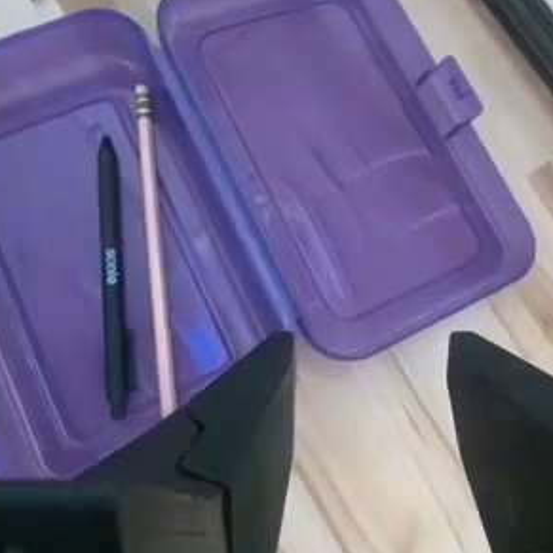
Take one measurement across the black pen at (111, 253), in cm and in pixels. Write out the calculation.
Real size ~ 14.3 cm
Endpoints: (106, 139), (120, 416)
Size in pixels = sqrt((120 - 106)**2 + (416 - 139)**2) = 277 px
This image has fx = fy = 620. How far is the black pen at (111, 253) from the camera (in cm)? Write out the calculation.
Depth = focal length * real size / size in pixels = 620 * 14.3 / 277 = 32.0 cm
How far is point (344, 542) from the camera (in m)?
0.29
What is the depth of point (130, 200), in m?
0.32
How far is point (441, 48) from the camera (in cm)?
37.3
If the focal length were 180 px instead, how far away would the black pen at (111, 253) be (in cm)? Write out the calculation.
Depth = focal length * real size / size in pixels = 180 * 14.3 / 277 = 9.3 cm
